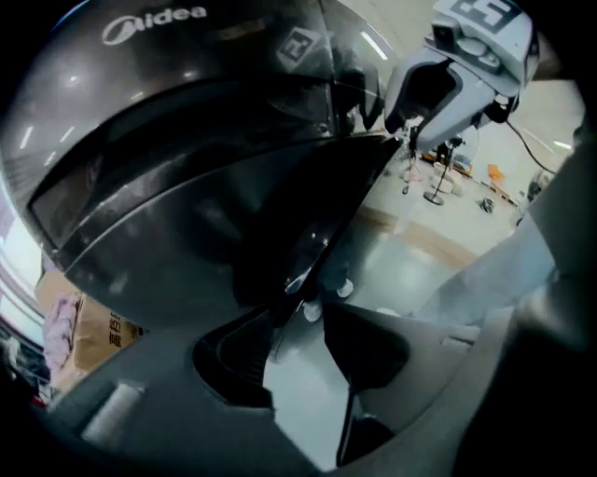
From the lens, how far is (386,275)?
29.01 inches

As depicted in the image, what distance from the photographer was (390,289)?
0.677 metres
